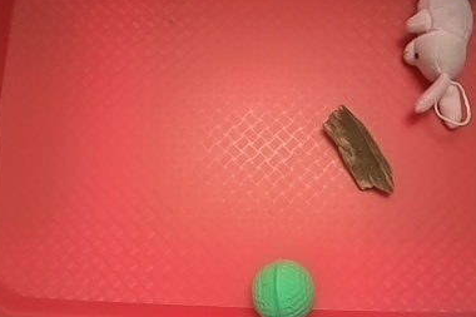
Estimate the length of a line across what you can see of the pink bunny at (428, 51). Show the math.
Physical size: about 4.0 cm
Edge pixels: (405, 51), (465, 53)
Size in pixels = sqrt((465 - 405)^2 + (53 - 51)^2) = 60 px
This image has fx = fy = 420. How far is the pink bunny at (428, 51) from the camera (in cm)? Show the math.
Distance = focal length * physical size / size in pixels = 420 * 4.0 / 60 = 28.0 cm
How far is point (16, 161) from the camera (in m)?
0.30
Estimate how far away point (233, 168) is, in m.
0.29
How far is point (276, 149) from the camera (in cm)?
29.4
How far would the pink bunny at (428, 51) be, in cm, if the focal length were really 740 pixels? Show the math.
Distance = focal length * physical size / size in pixels = 740 * 4.0 / 60 = 49.3 cm
